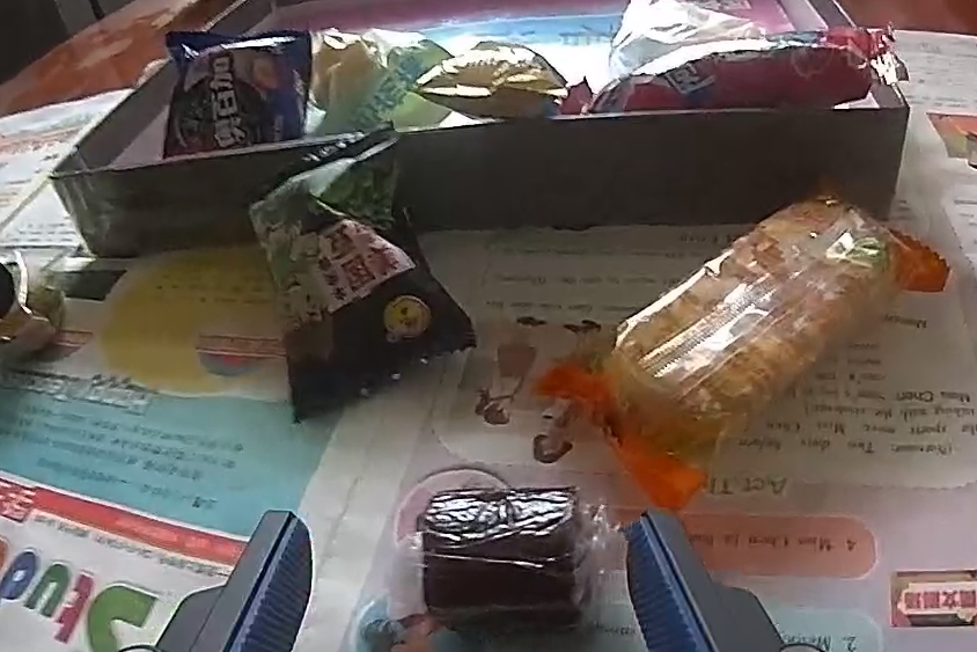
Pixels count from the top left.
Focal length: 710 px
Relative to the photo, should the small dark wrapped cake be pushed down or up so it arrives at the orange-ended biscuit roll? Up
In the wrist camera image, does the orange-ended biscuit roll need to be moved right or left to be at the small dark wrapped cake? Left
Quick one: the small dark wrapped cake wider than 0.062 m? No
